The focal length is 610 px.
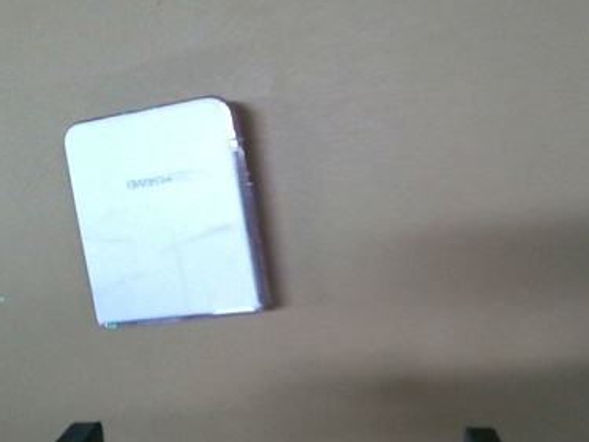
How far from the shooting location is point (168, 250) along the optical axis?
0.249 metres

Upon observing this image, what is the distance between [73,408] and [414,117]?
0.662 feet

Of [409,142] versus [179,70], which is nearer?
[409,142]

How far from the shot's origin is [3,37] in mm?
278

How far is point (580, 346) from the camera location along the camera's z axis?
8.92 inches

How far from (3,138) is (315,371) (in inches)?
6.86

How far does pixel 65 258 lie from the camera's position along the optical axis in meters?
0.281

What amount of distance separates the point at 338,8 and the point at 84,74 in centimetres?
11.4

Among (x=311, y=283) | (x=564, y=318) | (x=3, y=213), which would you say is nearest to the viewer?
(x=564, y=318)

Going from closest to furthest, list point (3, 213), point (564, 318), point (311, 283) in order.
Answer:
point (564, 318)
point (311, 283)
point (3, 213)

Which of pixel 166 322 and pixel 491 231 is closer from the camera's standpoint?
pixel 491 231

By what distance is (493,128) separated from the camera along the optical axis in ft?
0.746

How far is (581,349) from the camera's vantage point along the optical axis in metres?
0.226

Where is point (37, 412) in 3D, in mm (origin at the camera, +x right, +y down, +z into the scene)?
(-120, 90, 292)

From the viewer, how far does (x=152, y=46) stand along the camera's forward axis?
0.854ft

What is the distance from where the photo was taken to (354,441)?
9.98 inches

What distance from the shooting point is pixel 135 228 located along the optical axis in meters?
0.252

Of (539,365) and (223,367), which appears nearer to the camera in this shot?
(539,365)

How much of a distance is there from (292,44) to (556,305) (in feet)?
0.475

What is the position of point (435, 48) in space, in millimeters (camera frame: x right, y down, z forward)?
(54, -66, 230)

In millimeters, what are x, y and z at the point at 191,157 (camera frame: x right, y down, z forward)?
(-40, -25, 242)

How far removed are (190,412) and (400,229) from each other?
12.3cm
